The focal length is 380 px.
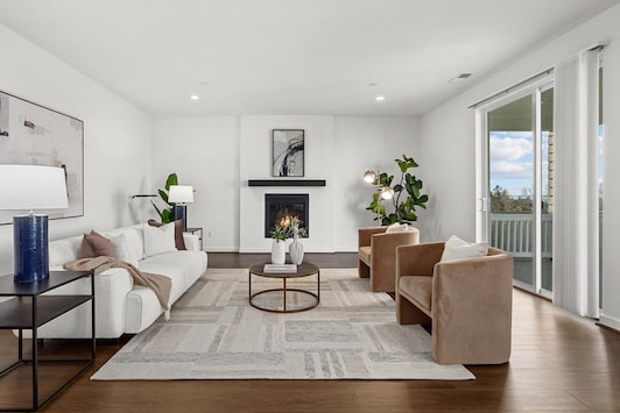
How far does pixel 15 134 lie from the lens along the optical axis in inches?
132

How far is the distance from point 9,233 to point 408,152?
6.47 m

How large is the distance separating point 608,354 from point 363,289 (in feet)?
7.39

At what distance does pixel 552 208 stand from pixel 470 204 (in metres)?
1.57

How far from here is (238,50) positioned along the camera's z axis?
3.89m

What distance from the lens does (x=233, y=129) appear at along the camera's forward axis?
7.24m

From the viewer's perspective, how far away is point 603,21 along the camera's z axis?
3305 mm

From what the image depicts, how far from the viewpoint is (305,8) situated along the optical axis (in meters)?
3.06

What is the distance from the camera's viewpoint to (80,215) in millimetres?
4511

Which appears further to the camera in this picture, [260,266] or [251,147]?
[251,147]

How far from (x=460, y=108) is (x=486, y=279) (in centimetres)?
402

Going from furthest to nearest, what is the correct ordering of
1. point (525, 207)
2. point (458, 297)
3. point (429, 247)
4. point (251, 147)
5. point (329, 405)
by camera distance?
point (251, 147) → point (525, 207) → point (429, 247) → point (458, 297) → point (329, 405)

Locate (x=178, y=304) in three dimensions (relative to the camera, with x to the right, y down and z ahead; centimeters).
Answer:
(-133, 98, 374)

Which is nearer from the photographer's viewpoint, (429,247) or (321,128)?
(429,247)

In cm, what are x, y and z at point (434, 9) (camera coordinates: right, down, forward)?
(102, -164, 314)

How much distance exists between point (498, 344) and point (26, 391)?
2891mm

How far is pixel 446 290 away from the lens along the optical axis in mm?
2489

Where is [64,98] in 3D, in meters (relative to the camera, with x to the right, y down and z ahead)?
(-2.87, -1.27, 4.20)

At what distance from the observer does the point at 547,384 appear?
233 centimetres

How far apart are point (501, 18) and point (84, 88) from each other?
4732 millimetres

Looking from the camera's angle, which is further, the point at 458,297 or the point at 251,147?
the point at 251,147

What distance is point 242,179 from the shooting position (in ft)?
23.5

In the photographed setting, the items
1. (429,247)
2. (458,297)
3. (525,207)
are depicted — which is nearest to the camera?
(458,297)
